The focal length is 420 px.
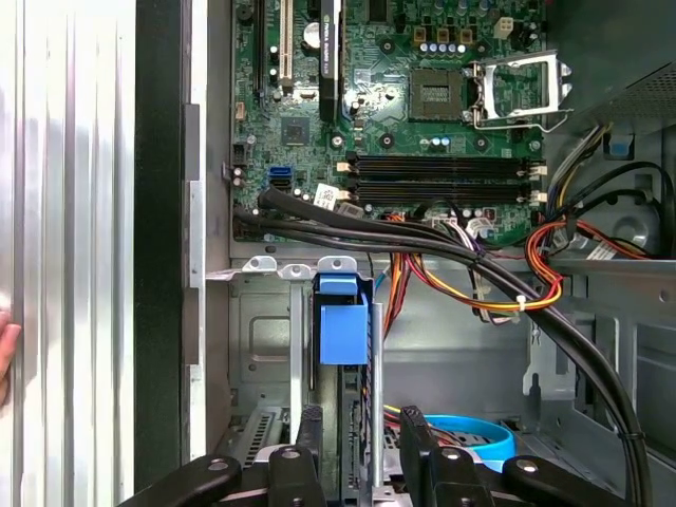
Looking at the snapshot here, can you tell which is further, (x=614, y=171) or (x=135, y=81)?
(x=614, y=171)

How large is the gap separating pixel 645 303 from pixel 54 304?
413mm

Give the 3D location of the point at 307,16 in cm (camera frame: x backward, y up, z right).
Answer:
(-32.2, 18.8, -2.3)

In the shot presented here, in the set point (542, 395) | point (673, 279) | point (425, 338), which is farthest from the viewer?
point (425, 338)

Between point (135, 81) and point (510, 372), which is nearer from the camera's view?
point (135, 81)

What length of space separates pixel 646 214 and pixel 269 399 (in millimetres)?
344

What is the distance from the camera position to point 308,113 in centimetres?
32.4

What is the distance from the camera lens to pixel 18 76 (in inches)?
13.14

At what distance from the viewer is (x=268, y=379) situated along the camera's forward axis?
0.336 meters

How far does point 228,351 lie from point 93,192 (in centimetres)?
16.9

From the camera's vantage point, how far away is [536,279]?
315 millimetres

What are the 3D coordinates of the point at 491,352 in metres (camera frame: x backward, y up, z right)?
(-0.347, -0.078, 0.128)

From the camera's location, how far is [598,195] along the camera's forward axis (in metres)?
0.341

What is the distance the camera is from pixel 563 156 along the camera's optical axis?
1.113 ft

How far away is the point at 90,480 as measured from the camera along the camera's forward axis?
338mm

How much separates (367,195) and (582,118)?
0.169 metres

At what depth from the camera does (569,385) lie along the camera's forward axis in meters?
0.287

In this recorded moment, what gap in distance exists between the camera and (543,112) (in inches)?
12.22

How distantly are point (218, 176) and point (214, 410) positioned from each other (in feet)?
0.518

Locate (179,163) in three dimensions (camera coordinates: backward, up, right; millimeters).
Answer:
(-167, 38, -64)

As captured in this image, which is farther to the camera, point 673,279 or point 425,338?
point 425,338

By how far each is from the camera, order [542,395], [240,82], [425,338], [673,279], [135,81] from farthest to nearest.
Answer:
[425,338] → [240,82] → [542,395] → [673,279] → [135,81]

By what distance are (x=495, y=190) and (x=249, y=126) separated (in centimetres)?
19.7
